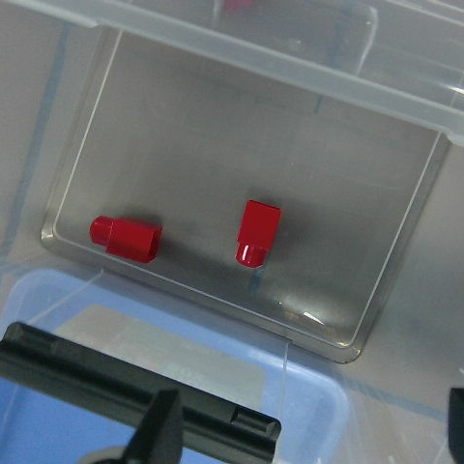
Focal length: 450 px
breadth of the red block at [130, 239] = 33 mm
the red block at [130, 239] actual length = 60 mm
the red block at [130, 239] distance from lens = 388 mm
